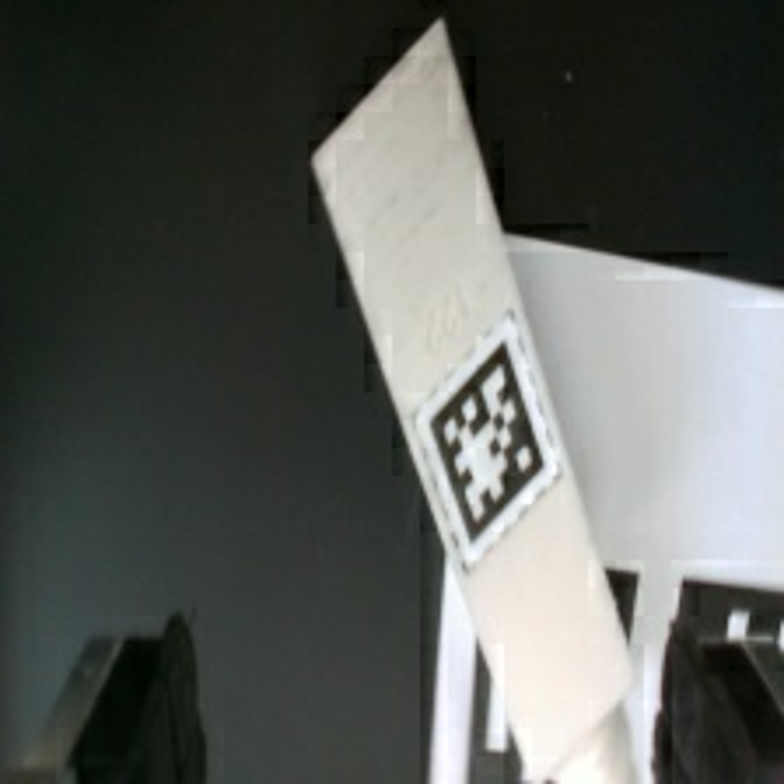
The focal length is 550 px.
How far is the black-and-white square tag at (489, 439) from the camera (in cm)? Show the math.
True size ~ 2.7 cm
Endpoints: (427, 458), (544, 424)
Apparent size = sqrt((544 - 427)**2 + (458 - 424)**2) = 122 px
Distance = focal length * true size / apparent size = 550 * 2.7 / 122 = 12.2 cm
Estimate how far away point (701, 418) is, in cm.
16.2
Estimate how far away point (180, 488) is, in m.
0.15
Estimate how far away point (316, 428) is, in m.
0.15
